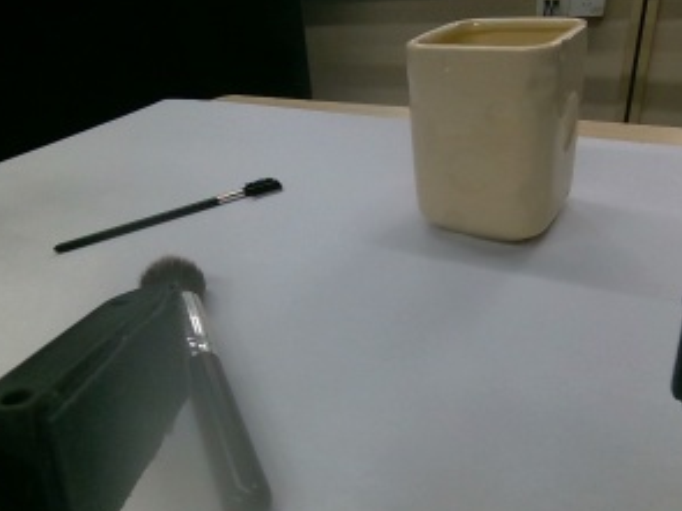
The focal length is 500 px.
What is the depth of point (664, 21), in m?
1.259
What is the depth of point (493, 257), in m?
0.285
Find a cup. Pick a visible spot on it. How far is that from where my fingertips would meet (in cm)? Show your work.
Where the fingertips would meet: pixel (422, 294), depth ≈ 11.2 cm
Cup: pixel (493, 68), depth ≈ 23.7 cm
Ahead = object depth - fingertip depth = 23.7 - 11.2 = 12.5 cm
Right of the fingertips ≈ 4.4 cm
Down from the fingertips ≈ -10.0 cm
Total distance = √(ahead² + right² + down²) = √(12.5² + 4.4² + (-10.0)²) = 16.6 cm
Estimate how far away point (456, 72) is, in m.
0.247
